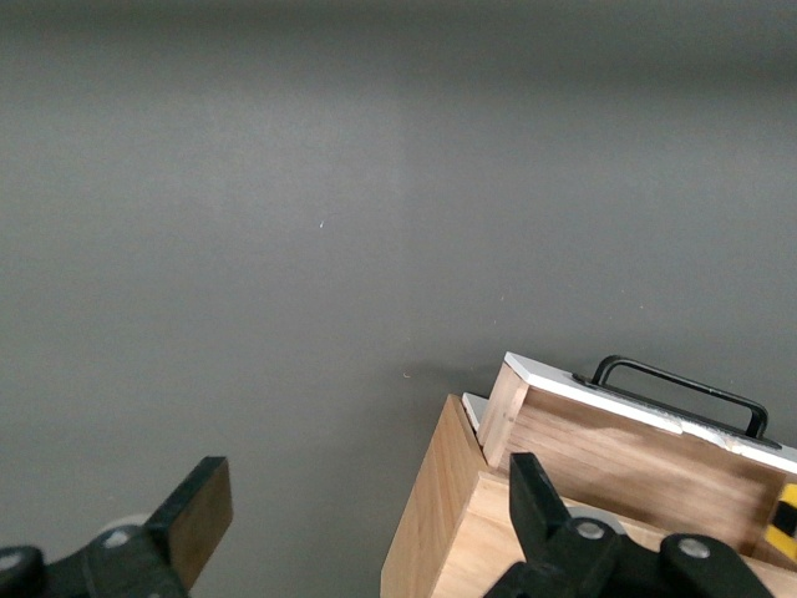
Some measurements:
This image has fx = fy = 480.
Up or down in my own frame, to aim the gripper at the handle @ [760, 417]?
Down
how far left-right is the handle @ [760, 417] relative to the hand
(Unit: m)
Right by 0.33 metres
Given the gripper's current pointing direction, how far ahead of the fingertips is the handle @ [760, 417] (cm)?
Approximately 26 centimetres
